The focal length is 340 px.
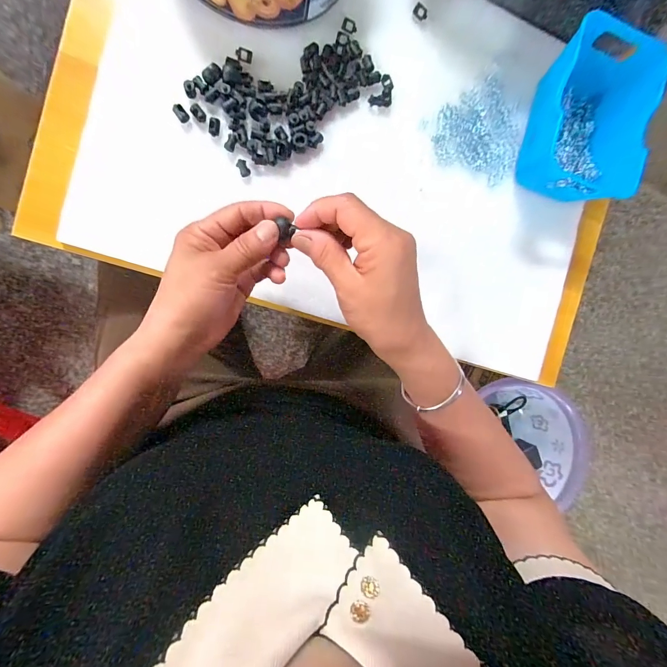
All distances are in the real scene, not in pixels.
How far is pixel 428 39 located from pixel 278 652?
506 millimetres

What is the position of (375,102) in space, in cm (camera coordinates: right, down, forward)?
(4.2, -23.2, 35.0)

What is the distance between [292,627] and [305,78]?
0.417 m

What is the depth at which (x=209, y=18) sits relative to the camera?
313mm

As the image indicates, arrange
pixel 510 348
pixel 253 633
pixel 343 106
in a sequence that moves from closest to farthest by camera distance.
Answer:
pixel 253 633
pixel 343 106
pixel 510 348

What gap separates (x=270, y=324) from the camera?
840 millimetres

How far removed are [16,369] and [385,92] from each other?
0.941 m

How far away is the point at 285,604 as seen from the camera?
15.2 centimetres

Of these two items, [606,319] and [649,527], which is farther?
[649,527]

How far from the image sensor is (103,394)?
0.786 feet

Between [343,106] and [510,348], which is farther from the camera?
[510,348]

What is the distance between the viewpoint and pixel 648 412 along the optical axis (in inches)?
38.78

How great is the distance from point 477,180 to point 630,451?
1.109 metres

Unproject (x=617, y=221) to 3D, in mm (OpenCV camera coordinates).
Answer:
(848, -335, 1037)

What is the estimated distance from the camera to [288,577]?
16.3 cm

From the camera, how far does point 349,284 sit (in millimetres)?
231

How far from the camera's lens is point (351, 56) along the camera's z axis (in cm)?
34.0

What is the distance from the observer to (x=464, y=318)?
0.398 metres

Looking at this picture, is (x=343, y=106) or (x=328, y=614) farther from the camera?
(x=343, y=106)

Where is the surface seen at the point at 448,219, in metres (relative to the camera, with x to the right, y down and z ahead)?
(0.126, -0.125, 0.379)

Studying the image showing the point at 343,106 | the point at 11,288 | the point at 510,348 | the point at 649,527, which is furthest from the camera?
the point at 649,527

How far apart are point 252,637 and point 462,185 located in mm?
412

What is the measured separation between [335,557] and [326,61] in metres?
0.412
